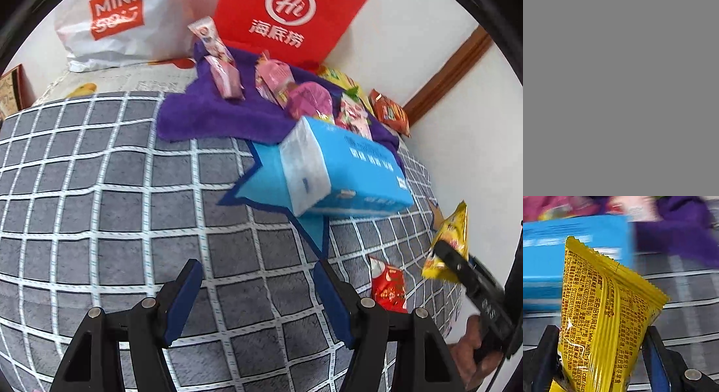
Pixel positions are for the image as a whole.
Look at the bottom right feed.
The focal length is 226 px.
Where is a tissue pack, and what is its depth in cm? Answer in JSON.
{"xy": [538, 259], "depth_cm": 20.0}
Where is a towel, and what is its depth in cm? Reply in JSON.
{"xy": [674, 230], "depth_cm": 24.0}
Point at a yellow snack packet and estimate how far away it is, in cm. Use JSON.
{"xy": [604, 325], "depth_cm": 8.8}
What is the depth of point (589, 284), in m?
0.10
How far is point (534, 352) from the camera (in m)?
0.09
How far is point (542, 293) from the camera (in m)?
0.20
